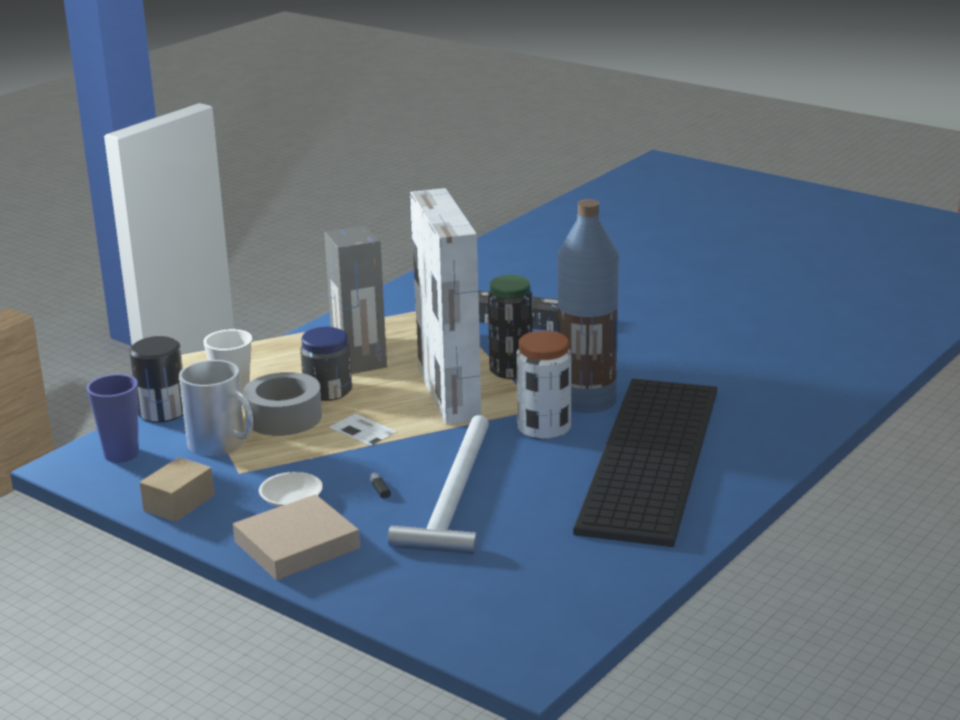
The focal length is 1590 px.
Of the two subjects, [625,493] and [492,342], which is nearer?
[625,493]

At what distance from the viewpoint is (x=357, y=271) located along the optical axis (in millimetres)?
2394

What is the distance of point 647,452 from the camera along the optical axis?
7.180 ft

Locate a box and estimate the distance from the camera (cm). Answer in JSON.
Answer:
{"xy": [296, 536], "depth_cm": 199.3}

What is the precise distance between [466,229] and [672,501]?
1.554ft

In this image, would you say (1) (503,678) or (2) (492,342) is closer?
(1) (503,678)

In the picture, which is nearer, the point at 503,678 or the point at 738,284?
the point at 503,678

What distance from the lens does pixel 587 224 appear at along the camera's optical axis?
87.90 inches

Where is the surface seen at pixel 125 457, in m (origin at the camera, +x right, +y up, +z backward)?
(-0.497, -0.137, -2.228)

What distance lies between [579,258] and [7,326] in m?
2.063

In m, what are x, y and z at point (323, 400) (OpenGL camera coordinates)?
(-0.235, -0.061, -2.380)

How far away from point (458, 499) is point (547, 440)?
22.0 centimetres

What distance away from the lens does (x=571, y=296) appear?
225.9 centimetres

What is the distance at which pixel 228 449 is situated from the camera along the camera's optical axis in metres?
2.243

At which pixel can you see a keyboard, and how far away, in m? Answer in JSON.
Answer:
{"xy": [648, 464], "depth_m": 2.159}

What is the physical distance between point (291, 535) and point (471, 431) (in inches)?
13.81

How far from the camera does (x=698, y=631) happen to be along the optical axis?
11.140ft

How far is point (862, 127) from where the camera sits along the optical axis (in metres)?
6.473

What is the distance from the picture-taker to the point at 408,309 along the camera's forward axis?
8.796 feet
